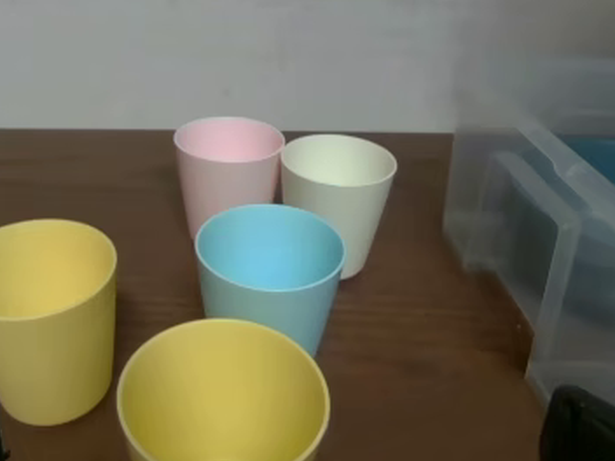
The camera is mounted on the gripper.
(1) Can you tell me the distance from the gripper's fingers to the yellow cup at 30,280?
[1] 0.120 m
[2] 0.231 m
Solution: [2]
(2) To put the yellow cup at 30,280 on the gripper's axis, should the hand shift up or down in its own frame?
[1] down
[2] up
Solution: [1]
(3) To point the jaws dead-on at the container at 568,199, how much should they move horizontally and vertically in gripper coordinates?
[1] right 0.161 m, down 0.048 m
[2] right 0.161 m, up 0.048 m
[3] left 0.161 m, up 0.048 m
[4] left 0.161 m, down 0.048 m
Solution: [1]
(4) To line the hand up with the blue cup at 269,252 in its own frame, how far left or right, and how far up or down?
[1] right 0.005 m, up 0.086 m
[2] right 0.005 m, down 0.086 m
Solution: [2]
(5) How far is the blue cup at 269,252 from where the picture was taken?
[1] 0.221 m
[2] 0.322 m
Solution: [2]
